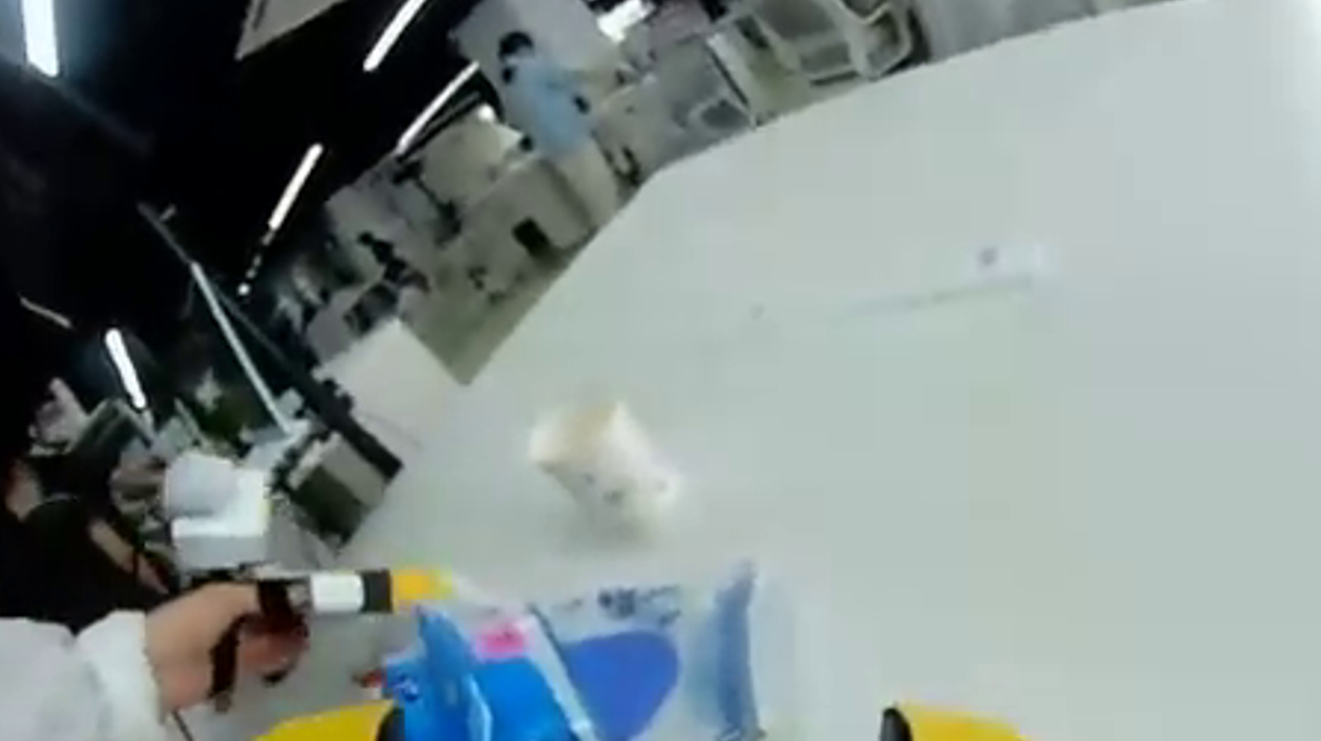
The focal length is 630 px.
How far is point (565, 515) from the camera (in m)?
0.474
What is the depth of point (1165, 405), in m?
0.209
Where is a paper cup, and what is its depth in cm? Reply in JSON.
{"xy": [589, 450], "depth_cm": 36.0}
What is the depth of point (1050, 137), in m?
0.410
